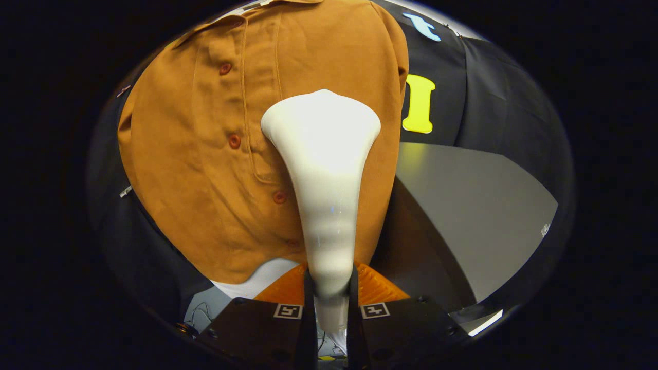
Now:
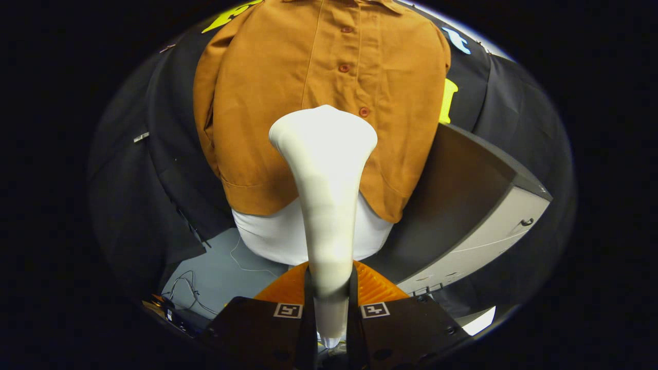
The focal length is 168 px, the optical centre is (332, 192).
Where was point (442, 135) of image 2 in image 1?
[394, 202]
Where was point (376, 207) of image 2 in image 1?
hidden
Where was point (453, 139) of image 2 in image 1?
[408, 214]
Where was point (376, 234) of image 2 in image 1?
hidden
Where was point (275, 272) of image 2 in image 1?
hidden
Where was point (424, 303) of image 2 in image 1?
on the gripper
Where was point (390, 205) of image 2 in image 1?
hidden
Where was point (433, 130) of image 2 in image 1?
[381, 195]
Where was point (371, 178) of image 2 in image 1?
hidden
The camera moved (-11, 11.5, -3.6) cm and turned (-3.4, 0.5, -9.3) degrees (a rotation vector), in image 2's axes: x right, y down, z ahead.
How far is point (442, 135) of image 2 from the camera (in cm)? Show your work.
Same point in image 1: (394, 202)
Lens distortion: too large to triangulate
Depth ≈ 21.0 cm
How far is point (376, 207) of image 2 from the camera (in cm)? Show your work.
Same point in image 1: hidden, so can't triangulate
Depth ≈ 28.6 cm
